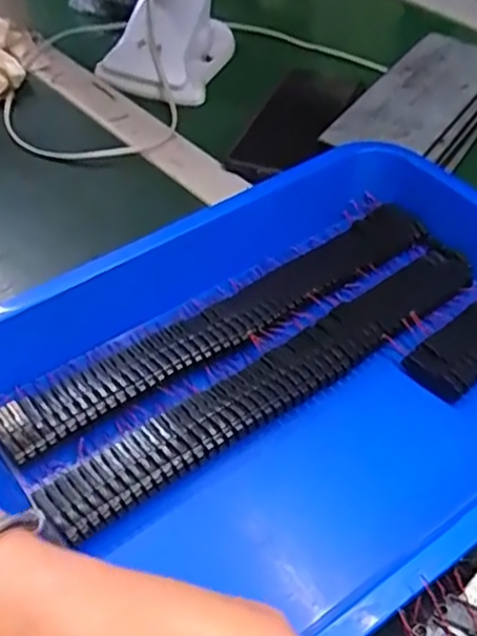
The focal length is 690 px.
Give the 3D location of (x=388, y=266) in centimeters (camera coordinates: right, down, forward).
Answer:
(10.1, -3.4, 46.7)

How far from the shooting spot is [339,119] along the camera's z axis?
56.9cm

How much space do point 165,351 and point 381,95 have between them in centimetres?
31.6

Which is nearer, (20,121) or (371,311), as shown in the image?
(371,311)

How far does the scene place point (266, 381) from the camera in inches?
15.43

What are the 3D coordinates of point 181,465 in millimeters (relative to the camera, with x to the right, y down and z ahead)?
(-30, 77, 357)

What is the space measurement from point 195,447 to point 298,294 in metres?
0.132

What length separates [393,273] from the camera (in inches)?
18.22

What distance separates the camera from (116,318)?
43.7cm

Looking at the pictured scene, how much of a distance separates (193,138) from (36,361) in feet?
0.907

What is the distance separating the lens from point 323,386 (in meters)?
0.392

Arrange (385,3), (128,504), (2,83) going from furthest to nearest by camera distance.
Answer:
(385,3) > (2,83) > (128,504)

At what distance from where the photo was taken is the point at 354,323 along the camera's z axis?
42.1 cm

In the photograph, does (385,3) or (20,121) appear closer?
(20,121)

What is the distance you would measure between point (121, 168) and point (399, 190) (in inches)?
8.62

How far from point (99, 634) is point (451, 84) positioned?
21.77 inches

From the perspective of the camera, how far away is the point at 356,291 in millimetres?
454

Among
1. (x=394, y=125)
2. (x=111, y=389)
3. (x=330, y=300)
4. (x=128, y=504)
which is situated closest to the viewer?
(x=128, y=504)

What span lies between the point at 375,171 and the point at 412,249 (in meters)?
0.063

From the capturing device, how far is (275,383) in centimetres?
38.9

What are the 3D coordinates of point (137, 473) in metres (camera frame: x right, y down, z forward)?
(-0.053, 0.081, 0.355)

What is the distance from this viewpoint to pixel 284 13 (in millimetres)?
948
